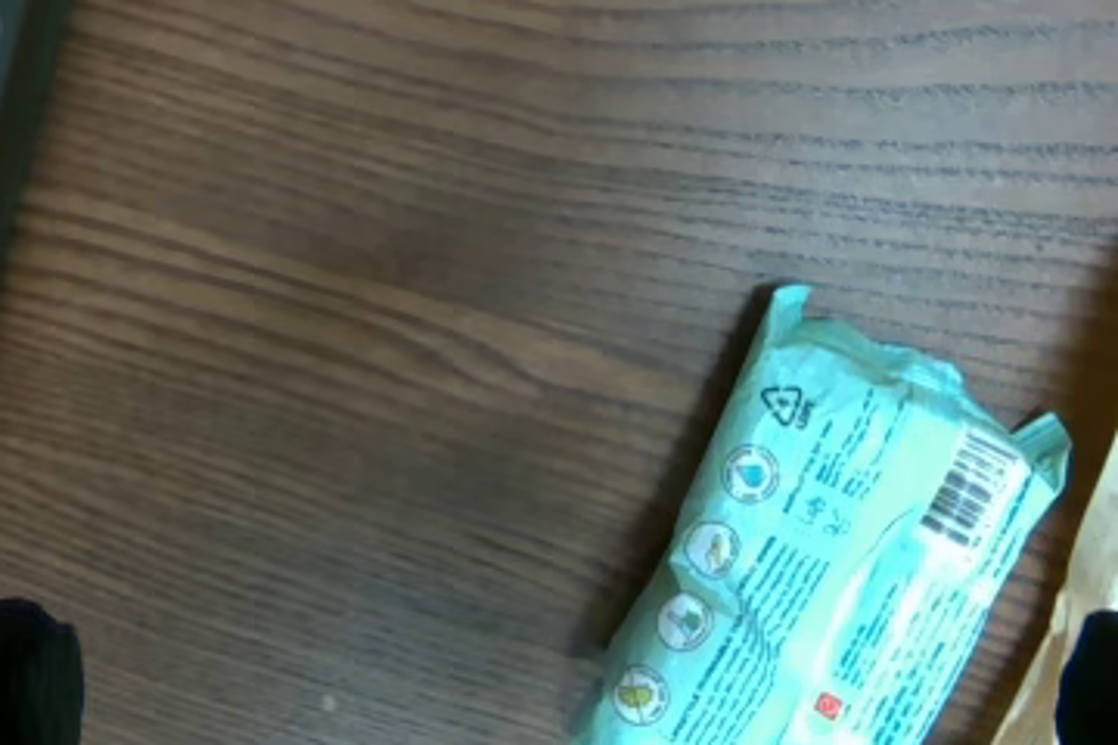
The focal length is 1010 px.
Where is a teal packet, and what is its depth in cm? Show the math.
Position in the image: (868, 504)
Opposite edges: (679, 528), (956, 674)
Apparent size = √((956 − 679)² + (674 − 528)²) = 313 px
Actual size ≈ 7.1 cm
Depth = focal length × actual size ÷ apparent size = 1010 × 7.1 ÷ 313 = 22.9 cm
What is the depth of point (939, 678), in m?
0.23
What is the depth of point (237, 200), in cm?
25.4
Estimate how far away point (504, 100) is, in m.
0.25
